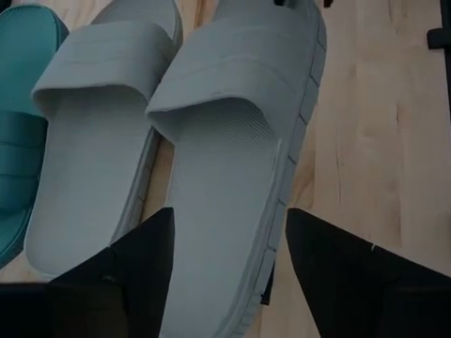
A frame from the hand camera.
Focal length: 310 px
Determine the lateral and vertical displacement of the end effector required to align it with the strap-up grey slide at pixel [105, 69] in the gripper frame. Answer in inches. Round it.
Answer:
It's 3 in to the left and 2 in up in the gripper's frame.
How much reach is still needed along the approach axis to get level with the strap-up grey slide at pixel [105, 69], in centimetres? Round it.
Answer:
14 cm ahead.
